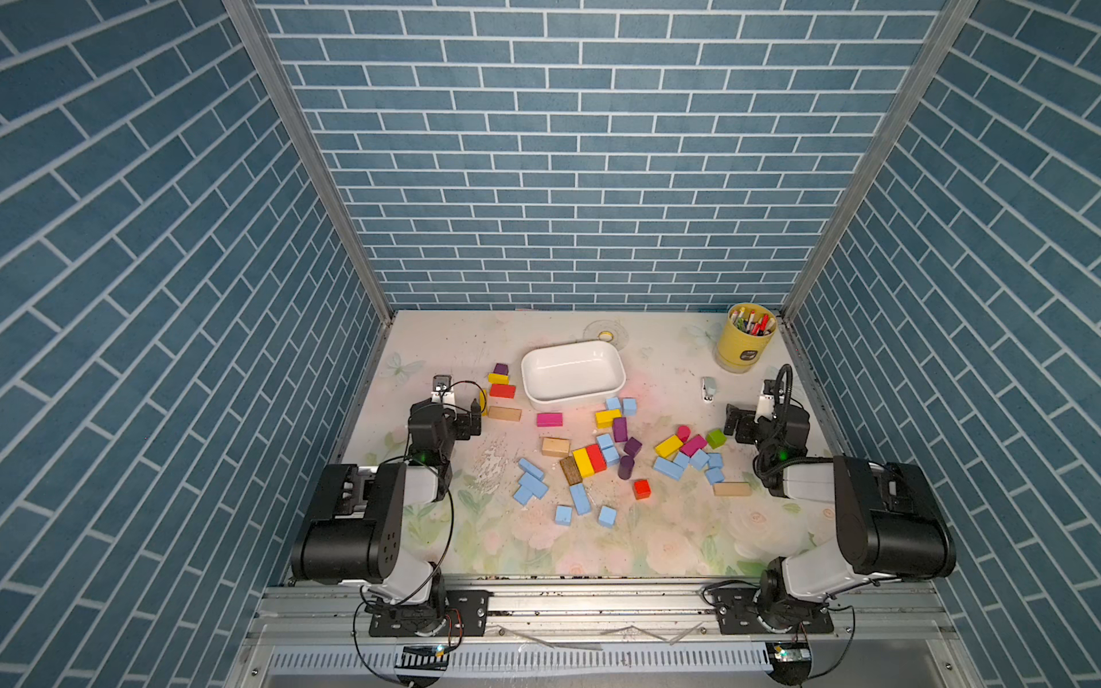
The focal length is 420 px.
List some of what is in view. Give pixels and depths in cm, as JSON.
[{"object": "purple cylinder block", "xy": [625, 469], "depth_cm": 91.8}, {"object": "red cube block", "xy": [641, 488], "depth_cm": 90.6}, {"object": "natural wood plank block", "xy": [723, 489], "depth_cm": 90.2}, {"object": "small grey clip", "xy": [709, 388], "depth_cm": 102.9}, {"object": "aluminium base rail", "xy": [546, 633], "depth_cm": 74.3}, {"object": "blue long block", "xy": [582, 503], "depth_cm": 87.5}]
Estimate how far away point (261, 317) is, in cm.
76.5
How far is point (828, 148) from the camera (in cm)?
90.7
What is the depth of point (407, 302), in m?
1.244
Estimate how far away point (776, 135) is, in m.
0.885
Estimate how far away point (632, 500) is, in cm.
88.9
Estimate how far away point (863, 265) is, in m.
0.959
